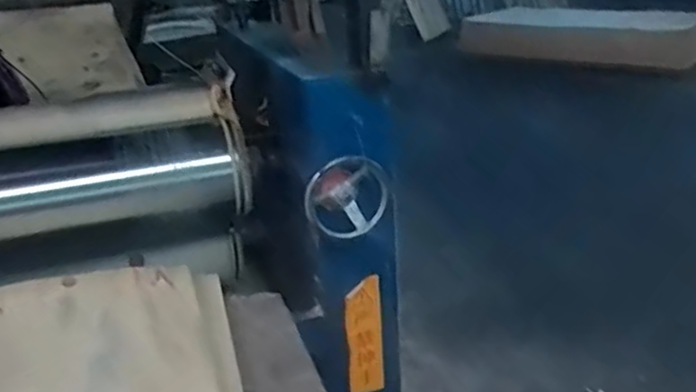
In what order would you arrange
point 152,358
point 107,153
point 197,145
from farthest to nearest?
point 197,145
point 107,153
point 152,358

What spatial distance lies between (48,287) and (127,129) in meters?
0.311

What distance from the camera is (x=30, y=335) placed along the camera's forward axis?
3.771 ft

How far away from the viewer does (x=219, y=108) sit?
1.445 m

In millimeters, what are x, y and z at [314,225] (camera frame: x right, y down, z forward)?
(-63, 54, 1257)

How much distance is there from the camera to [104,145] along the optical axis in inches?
47.40

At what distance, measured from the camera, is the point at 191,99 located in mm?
1414

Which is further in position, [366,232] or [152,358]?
[366,232]

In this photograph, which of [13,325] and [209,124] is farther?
[209,124]

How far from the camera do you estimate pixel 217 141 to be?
1.417 m

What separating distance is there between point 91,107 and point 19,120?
0.122 meters

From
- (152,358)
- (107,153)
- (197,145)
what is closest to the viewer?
(152,358)

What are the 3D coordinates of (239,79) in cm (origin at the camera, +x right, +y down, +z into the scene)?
(-22.8, -24.5, 142.4)

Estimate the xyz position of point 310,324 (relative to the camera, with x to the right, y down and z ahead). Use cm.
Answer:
(-7.4, 25.4, 134.3)

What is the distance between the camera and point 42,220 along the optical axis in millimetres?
1257

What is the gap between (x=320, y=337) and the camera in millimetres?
1363

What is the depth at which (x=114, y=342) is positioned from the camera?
1160 mm

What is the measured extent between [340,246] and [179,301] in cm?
31.2

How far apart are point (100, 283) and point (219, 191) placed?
309 mm

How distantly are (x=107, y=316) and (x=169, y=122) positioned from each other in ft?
1.247

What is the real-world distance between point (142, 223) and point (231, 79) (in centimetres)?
34.8

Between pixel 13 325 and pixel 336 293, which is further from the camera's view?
pixel 336 293

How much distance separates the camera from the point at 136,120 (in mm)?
1286
